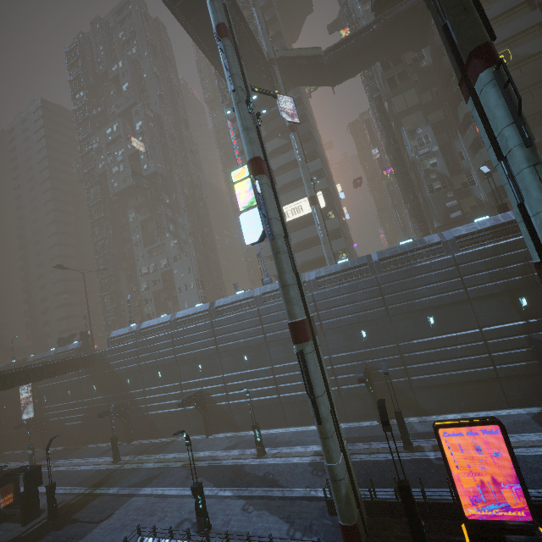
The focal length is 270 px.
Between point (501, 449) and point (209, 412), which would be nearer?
point (501, 449)

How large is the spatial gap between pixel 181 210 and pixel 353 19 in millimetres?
41701

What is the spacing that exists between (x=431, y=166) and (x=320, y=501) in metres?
35.1

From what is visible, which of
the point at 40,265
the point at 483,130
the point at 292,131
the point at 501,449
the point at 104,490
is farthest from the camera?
the point at 40,265

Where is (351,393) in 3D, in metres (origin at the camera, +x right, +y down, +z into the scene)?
(7.13, 10.90, 24.14)

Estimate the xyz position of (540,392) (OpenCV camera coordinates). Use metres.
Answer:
(19.24, 8.67, 19.33)

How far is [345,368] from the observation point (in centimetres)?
2445

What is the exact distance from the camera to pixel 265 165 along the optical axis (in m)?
15.2

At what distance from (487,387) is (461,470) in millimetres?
8311

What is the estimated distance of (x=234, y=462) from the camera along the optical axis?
875 inches

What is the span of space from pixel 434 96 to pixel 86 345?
59.2 meters

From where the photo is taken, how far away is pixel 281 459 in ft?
68.6

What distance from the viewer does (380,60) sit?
34.3 m

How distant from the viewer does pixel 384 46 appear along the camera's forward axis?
32.2m

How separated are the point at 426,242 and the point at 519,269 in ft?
21.0

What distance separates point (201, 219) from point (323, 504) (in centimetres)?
5133

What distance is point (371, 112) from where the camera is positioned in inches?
2144

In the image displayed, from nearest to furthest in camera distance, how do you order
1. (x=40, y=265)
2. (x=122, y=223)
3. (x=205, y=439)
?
(x=205, y=439)
(x=122, y=223)
(x=40, y=265)

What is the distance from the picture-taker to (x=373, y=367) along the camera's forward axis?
23.5 metres

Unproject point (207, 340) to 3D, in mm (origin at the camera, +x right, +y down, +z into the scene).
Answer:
(-7079, 7744, 30406)

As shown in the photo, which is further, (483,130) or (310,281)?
(310,281)

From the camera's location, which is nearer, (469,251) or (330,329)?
(469,251)

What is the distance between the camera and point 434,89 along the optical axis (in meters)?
34.4
